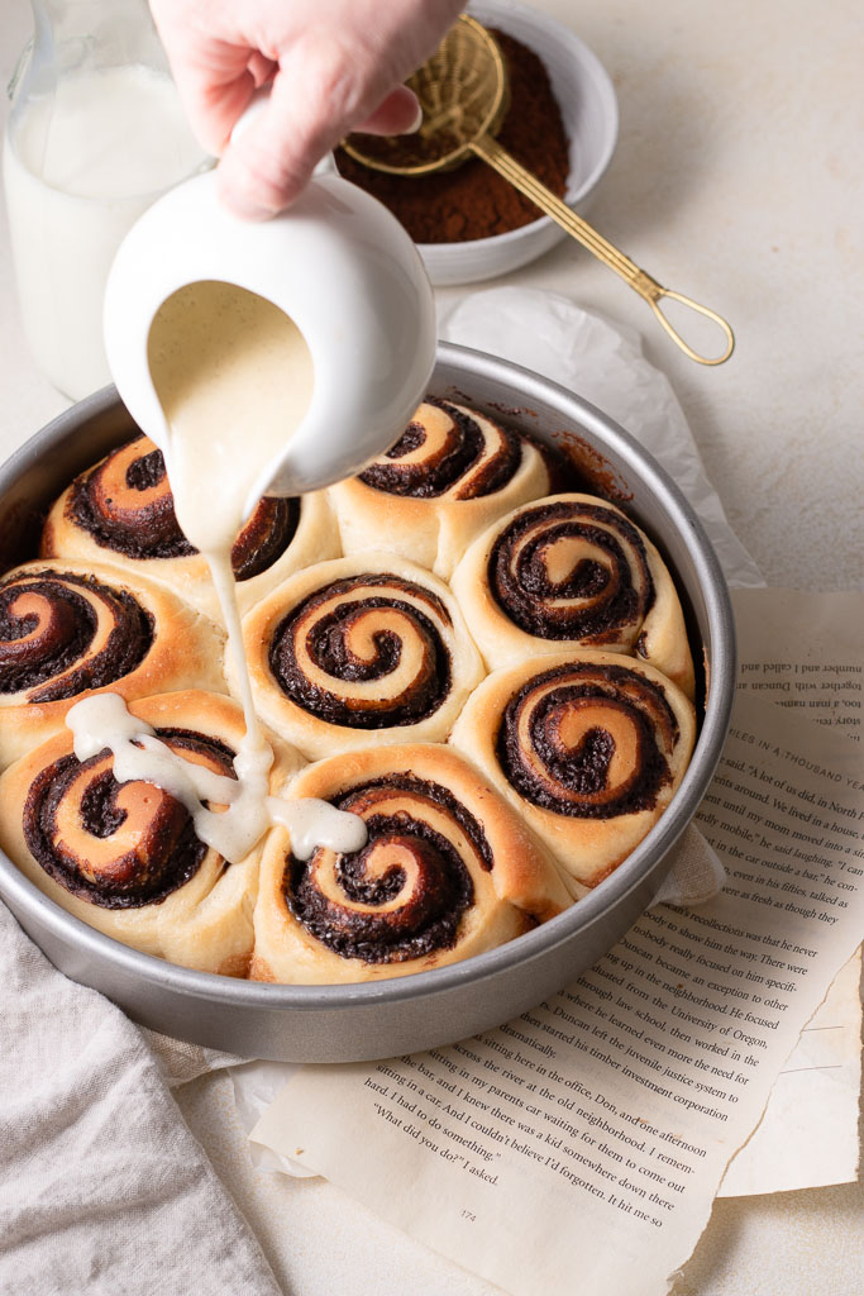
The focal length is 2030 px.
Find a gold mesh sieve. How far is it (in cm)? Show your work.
Location: (471, 130)
Edges: (413, 76), (726, 357)
Span in pixels = √((726 - 413)² + (357 - 76)²) = 421 px
Actual span ≈ 16.6 cm
Distance = focal length × actual span / span in pixels = 2030 × 16.6 / 421 = 80.0 cm
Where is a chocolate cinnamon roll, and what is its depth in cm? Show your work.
Location: (399, 873)
Edges: (257, 923), (526, 832)
Span in pixels = √((526 - 257)² + (923 - 832)²) = 284 px
Actual span ≈ 8.2 cm
Distance = focal length × actual span / span in pixels = 2030 × 8.2 / 284 = 58.6 cm
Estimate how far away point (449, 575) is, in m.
0.662
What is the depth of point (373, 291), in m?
0.516
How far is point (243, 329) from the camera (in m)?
0.543
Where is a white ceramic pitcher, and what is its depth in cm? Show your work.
Location: (316, 291)
Edges: (127, 237), (428, 380)
Span in pixels = √((428 - 127)² + (380 - 237)²) = 333 px
Actual span ≈ 8.5 cm
Distance = focal length × actual span / span in pixels = 2030 × 8.5 / 333 = 51.8 cm
